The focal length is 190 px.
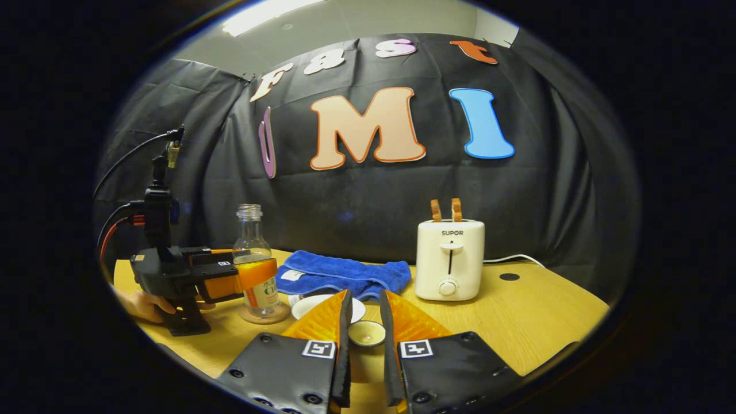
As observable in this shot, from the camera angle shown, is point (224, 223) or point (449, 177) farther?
point (224, 223)

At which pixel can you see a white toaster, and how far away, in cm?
(450, 259), 27.5 cm

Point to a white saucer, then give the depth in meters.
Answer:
[305, 306], 0.193 meters

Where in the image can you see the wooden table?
[547,311]

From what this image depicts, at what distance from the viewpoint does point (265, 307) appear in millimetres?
212

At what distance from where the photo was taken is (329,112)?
55.4 centimetres

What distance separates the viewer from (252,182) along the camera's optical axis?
0.731 m

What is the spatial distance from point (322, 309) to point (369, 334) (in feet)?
0.117

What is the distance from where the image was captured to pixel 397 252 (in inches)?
21.63

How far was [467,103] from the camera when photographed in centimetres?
42.8

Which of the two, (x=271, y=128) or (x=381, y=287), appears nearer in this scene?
(x=381, y=287)

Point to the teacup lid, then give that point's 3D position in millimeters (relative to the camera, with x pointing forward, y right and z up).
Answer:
(366,332), at (94, -2, -87)

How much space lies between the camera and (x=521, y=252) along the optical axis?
405mm

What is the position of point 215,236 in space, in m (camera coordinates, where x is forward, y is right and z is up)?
(0.662, -0.756, -0.135)

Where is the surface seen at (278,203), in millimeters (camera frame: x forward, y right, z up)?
(673, -366, 39)

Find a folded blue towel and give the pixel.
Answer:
(345, 271)

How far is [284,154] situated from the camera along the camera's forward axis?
637 mm

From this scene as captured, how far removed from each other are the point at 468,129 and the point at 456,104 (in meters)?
0.107

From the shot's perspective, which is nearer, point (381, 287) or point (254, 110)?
point (381, 287)

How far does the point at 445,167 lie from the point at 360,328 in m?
0.491

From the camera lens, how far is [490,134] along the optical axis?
412 mm

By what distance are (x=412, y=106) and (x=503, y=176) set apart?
0.368m
